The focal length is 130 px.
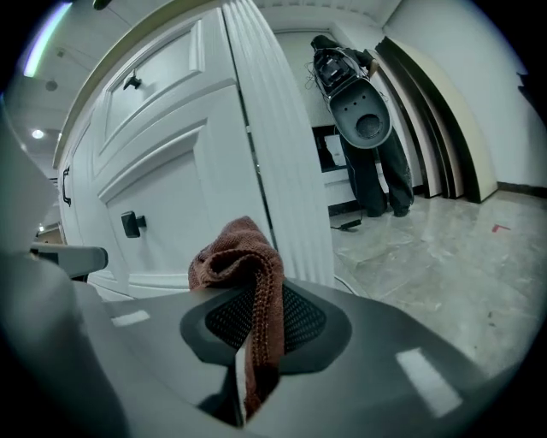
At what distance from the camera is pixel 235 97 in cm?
8.6

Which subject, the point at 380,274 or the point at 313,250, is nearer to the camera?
the point at 313,250

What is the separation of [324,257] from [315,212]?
45mm

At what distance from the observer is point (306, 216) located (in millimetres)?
105

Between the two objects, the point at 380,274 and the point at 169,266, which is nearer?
the point at 169,266

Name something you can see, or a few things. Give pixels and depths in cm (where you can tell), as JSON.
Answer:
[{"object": "cloth", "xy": [244, 261], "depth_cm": 8.8}, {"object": "person", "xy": [395, 171]}]

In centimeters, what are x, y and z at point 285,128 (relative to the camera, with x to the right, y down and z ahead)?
(0.9, -6.8, 9.1)

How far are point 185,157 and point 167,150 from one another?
2.2 cm

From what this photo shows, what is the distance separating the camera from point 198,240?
4.52 inches

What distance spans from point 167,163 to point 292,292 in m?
0.158

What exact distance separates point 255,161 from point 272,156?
0.014 metres

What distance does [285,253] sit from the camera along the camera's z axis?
112 mm

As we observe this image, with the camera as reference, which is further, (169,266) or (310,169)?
(169,266)

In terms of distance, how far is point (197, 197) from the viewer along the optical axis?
10.7 cm

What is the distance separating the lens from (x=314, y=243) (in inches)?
4.31

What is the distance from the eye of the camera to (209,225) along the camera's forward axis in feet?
0.363

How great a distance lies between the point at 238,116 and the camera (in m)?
0.089

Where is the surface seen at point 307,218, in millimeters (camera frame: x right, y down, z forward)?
(28, 3, 105)
